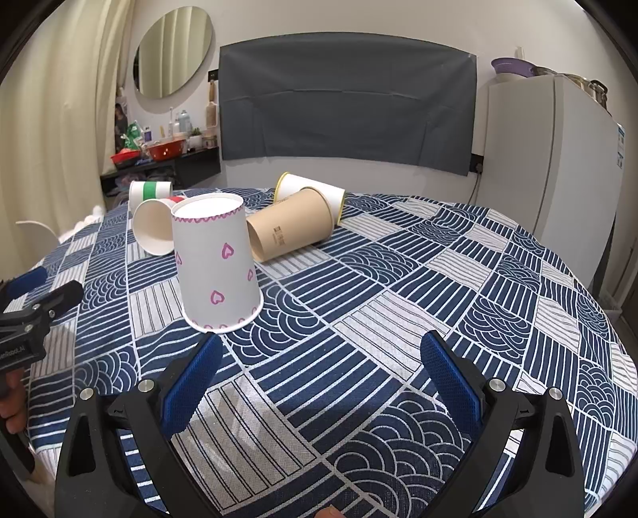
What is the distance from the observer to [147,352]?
14.9cm

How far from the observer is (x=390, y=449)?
4.03 inches

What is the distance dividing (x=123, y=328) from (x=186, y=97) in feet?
4.124

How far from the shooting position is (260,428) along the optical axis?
0.374 feet

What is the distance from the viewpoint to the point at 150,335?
0.535 feet

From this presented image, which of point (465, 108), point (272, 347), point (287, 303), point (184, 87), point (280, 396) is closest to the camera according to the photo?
point (280, 396)

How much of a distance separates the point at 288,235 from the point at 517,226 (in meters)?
0.475

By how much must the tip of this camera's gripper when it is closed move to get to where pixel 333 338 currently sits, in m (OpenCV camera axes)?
(0.011, 0.018, 0.048)

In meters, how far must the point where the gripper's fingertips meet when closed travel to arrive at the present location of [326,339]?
0.051

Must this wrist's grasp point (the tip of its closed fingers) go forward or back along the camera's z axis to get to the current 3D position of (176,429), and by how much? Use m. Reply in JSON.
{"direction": "back", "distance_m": 0.076}

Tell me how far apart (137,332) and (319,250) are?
0.215 metres

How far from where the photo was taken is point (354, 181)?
1025mm

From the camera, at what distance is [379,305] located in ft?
0.687

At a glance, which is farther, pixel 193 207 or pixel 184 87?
pixel 184 87

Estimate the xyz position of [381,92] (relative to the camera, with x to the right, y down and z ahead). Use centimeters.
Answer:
(26.3, -70.7, 80.1)

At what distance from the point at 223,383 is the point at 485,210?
564mm

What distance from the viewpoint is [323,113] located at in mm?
888

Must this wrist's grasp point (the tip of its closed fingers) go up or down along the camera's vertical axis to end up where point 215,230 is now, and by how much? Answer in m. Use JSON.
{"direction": "up", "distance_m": 0.058}

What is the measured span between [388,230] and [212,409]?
1.024 ft

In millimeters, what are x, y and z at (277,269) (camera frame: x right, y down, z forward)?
(-42, 5, 253)

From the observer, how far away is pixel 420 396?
0.131 metres

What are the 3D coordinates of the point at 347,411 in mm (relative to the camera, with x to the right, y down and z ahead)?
(17, 87, 126)

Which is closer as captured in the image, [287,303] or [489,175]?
[287,303]

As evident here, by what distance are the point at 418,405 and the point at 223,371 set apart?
0.423 ft

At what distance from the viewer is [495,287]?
9.01 inches

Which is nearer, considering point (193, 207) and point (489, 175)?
point (193, 207)

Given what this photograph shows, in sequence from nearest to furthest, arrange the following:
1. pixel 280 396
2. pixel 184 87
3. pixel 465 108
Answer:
pixel 280 396 → pixel 465 108 → pixel 184 87
